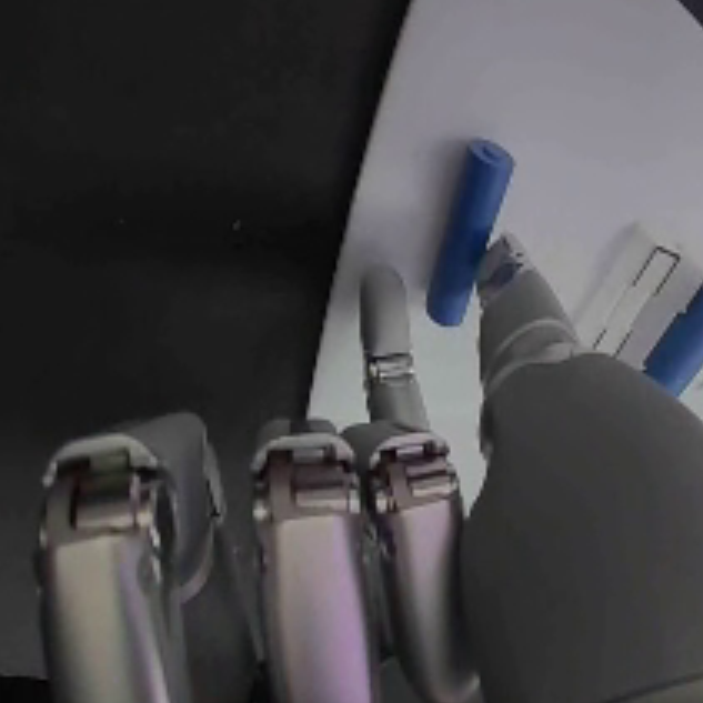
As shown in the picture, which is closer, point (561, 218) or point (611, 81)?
point (611, 81)

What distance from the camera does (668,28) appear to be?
0.354 feet

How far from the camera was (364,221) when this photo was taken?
0.140 meters

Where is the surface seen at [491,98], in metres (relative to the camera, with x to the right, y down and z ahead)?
(0.038, -0.061, 0.121)

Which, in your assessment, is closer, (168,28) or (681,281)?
(168,28)

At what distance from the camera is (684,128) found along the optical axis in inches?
5.14

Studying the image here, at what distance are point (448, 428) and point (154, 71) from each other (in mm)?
169

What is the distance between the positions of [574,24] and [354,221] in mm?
82

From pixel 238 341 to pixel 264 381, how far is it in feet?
0.065

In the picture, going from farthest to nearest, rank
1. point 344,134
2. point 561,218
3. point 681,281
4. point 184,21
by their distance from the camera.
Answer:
point 681,281, point 561,218, point 344,134, point 184,21

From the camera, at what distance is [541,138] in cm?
13.0

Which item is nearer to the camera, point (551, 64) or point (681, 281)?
point (551, 64)

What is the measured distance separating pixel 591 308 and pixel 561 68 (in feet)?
0.317

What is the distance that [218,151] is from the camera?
4.89 inches

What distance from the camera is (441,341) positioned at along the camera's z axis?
0.584 feet

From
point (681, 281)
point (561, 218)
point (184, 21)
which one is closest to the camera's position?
point (184, 21)

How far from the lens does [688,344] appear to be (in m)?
0.168

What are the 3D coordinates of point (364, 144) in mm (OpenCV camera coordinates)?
(2, -48, 128)

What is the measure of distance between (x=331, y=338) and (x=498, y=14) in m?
0.103

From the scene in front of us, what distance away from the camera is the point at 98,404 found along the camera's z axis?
17.0 centimetres

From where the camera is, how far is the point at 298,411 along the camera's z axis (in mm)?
191

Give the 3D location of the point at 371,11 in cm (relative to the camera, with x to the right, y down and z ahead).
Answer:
(0.1, -7.0, 10.7)

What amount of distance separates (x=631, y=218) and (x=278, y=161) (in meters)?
0.135
